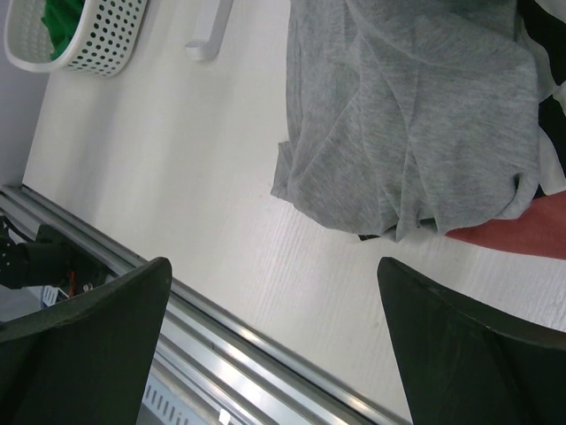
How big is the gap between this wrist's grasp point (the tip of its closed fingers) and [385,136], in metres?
0.127

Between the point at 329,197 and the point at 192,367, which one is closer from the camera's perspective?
the point at 329,197

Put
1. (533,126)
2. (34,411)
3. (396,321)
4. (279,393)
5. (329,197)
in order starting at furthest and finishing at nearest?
1. (279,393)
2. (329,197)
3. (533,126)
4. (396,321)
5. (34,411)

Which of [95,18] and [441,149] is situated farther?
[95,18]

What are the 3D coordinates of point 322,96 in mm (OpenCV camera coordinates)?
(35, -105, 304)

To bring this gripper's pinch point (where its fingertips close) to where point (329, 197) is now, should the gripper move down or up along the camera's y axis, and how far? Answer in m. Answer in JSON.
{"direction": "up", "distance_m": 0.033}

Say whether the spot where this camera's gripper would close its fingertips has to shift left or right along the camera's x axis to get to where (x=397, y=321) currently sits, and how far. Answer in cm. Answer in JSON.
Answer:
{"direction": "right", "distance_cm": 4.6}

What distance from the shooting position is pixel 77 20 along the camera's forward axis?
47.8 centimetres

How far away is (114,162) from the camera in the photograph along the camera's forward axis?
501 mm

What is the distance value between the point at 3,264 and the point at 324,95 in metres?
0.445

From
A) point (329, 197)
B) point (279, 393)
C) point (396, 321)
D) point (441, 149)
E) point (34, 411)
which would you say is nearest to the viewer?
point (34, 411)

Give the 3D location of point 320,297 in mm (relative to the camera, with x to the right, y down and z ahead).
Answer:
(34, 74, 314)

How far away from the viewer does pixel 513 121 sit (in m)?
0.171

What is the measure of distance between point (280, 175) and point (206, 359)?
215 mm

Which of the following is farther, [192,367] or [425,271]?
[192,367]

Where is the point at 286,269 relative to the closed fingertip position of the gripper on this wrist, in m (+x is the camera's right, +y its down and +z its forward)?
(0.008, 0.032, 0.186)

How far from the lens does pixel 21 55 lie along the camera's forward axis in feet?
1.749

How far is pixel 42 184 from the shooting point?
2.007 feet

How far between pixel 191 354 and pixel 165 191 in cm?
19.8

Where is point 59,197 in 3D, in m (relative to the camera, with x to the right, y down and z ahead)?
(-0.375, -0.029, 0.576)

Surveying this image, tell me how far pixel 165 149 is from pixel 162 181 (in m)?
0.042

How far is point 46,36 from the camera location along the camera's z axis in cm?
56.8

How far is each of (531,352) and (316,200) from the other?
0.210m

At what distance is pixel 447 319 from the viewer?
0.293 ft

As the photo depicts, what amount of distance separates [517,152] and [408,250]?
0.122 metres

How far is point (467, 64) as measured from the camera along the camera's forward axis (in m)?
0.163

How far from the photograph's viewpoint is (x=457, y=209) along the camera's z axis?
0.207 metres
